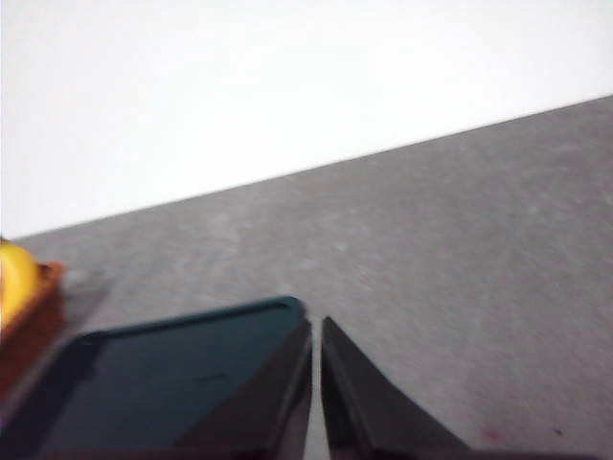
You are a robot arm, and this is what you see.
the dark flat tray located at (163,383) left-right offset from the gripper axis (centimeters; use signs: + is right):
-13.2
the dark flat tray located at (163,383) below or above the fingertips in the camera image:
below
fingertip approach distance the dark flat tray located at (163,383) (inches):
7.9
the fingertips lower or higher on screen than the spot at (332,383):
higher
